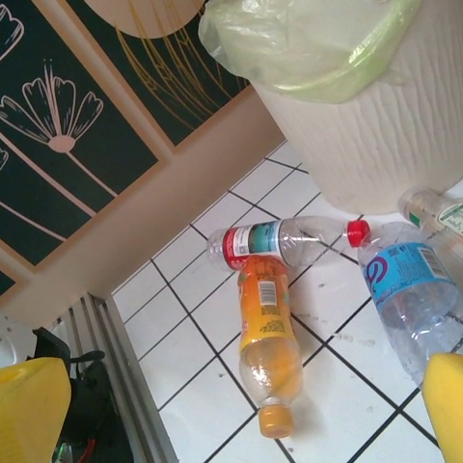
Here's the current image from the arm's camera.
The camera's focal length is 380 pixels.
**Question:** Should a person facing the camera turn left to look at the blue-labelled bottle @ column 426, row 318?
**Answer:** Yes.

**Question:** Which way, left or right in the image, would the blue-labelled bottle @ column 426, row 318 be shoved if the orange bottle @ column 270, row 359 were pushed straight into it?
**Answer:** Right.

